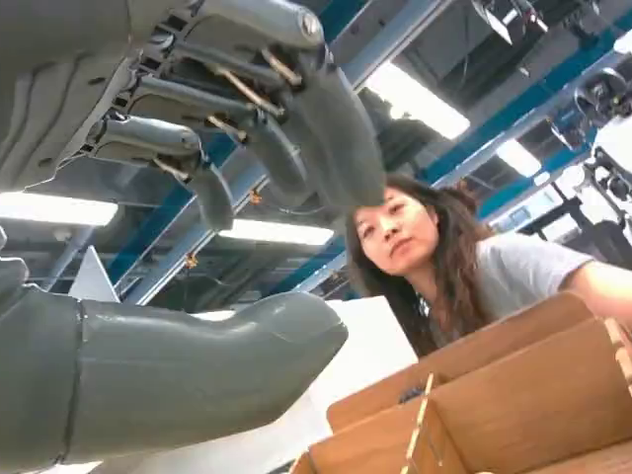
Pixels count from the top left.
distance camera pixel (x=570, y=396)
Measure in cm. Roughly 20.2 centimetres.
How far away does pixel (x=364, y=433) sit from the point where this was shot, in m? Roughly 0.265 metres.
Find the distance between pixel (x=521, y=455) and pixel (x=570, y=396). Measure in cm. Roughly 4.3 centimetres.
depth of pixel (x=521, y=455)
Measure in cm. Roughly 21.9 centimetres.
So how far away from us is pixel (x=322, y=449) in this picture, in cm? Roughly 28.6 centimetres.
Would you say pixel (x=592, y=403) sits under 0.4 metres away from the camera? Yes.
